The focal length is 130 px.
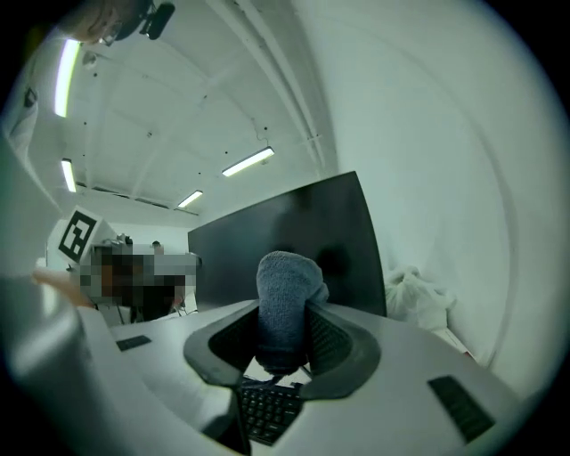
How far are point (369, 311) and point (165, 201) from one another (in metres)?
5.563

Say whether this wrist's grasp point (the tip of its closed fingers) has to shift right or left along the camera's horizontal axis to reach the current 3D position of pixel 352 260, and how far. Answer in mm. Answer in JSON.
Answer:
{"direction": "right", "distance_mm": 139}

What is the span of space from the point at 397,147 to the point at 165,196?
17.981ft

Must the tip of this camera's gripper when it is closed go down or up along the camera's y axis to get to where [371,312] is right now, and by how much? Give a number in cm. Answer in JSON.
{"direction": "down", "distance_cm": 11.2}

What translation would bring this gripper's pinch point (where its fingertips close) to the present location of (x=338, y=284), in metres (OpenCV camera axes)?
(0.115, 0.056, 0.147)

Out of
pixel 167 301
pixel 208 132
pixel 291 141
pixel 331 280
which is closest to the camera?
pixel 167 301

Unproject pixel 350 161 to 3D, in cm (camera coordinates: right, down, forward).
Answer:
(80.5, -86.7, 147.4)

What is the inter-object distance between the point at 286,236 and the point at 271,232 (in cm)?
4.0

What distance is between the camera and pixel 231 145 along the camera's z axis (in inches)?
99.09

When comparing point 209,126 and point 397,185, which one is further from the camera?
point 209,126

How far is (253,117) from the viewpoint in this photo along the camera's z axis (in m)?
1.961

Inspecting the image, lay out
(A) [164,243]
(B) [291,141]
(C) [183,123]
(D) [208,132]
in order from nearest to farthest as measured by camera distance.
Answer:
(C) [183,123]
(D) [208,132]
(B) [291,141]
(A) [164,243]

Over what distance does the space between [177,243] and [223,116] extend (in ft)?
13.585

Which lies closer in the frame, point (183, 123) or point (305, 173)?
point (183, 123)

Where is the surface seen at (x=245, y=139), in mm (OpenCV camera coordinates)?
(-849, -1931, 2447)

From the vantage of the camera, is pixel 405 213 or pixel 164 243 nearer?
pixel 405 213

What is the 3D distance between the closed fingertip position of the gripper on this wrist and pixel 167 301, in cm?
15.9

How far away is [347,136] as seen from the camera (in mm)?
1176

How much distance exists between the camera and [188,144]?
2115mm

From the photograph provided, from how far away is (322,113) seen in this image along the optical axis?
1943 millimetres

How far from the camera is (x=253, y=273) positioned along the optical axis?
12.97 inches

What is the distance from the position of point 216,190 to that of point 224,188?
291 millimetres

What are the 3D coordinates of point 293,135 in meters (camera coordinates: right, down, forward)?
(0.166, -2.068, 2.558)

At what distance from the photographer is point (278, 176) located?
3517mm

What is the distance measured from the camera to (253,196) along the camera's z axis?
12.630ft

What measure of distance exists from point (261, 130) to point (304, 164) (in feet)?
4.738

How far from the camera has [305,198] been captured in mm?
291
